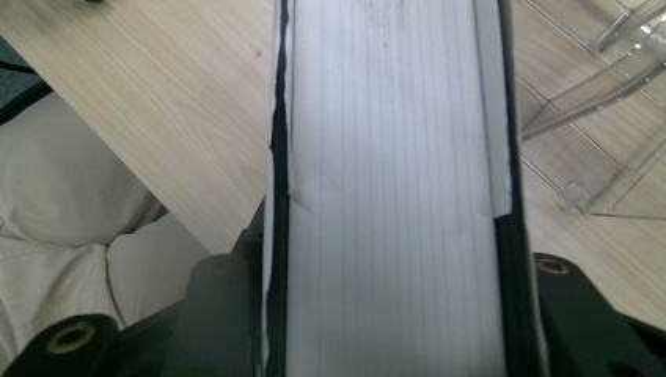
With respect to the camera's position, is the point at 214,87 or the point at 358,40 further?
the point at 214,87

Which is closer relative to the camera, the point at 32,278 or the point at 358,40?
the point at 358,40

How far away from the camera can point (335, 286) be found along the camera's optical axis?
0.068 m

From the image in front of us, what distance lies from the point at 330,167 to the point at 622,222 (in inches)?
11.48

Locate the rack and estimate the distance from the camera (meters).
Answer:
[603,118], 0.263 meters

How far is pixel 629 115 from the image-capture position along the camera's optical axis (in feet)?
0.859

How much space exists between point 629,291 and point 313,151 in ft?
0.997

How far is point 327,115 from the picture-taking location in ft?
0.242

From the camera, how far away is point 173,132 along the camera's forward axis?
0.297 metres

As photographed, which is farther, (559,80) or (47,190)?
(47,190)

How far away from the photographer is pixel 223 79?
295mm

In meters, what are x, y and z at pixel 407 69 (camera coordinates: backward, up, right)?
(-0.076, 0.027, 0.017)

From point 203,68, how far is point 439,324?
0.298 m

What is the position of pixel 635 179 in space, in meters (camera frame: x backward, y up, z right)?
(-0.259, 0.007, 0.232)

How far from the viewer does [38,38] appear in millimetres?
313

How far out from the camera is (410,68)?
0.076 m

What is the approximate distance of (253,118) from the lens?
29.1cm
